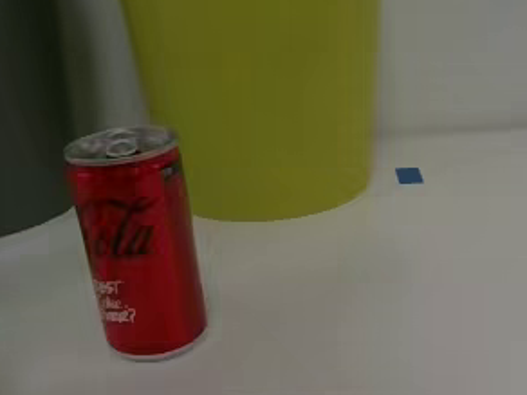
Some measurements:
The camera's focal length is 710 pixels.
> Is the red can's width under 4 inches?
yep
> Figure out the length of the red can. Answer in a sentence.
It's about 4.5 inches long.
> Estimate how far from the lens the red can is. Tell me briefly.
Somewhere near 12.2 inches.
